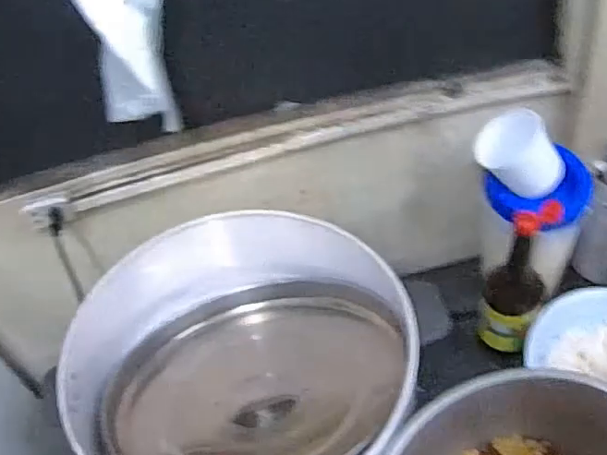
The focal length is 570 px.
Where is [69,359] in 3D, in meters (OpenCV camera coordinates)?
(-0.303, 0.167, 0.672)

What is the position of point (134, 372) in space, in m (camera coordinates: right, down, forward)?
(-0.238, 0.200, 0.747)

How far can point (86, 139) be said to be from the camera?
0.717m

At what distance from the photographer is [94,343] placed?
72.0 centimetres

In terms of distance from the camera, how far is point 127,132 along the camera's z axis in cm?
72.0

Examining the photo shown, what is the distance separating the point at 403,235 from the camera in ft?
2.951

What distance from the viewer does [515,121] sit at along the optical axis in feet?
2.423

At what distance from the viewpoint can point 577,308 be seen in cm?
76.5

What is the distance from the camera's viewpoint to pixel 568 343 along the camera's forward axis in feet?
2.535

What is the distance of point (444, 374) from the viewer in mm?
866

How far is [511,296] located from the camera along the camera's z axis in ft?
2.440

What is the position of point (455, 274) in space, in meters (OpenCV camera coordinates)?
(0.248, 0.077, 0.910)
